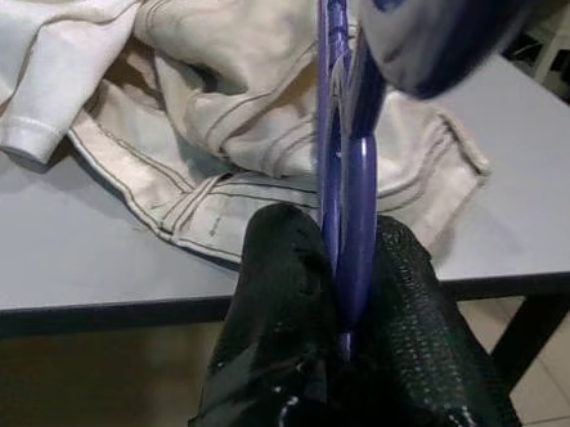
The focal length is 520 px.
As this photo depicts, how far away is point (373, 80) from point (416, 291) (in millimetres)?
27

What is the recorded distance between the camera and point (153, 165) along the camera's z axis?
0.862 ft

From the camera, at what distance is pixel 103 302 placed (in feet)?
0.67

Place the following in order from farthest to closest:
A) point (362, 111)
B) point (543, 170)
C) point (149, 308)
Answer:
point (543, 170) > point (149, 308) > point (362, 111)

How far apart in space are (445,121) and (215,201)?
0.12 metres

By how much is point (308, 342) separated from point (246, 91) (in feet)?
0.66

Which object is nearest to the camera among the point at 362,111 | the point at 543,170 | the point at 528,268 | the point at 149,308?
the point at 362,111

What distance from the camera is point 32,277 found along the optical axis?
20.7cm

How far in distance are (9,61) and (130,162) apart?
0.255 feet

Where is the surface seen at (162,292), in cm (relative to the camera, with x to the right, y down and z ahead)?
(-4.9, 3.2, 21.1)

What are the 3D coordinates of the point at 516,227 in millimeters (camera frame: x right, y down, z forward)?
(131, 8, 294)

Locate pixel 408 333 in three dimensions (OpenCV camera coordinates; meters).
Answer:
(0.014, 0.014, 0.061)

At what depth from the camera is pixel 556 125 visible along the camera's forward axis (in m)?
0.41

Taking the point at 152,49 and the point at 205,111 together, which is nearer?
the point at 205,111

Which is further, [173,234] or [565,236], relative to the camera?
[565,236]

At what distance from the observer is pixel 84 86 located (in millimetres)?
257

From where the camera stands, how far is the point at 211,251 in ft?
0.73

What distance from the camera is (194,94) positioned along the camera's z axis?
0.28m

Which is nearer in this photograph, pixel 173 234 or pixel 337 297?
pixel 337 297

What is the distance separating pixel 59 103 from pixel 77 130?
0.01m

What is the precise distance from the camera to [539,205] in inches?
12.46

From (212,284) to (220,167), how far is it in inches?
2.81

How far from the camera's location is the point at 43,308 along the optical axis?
0.648ft
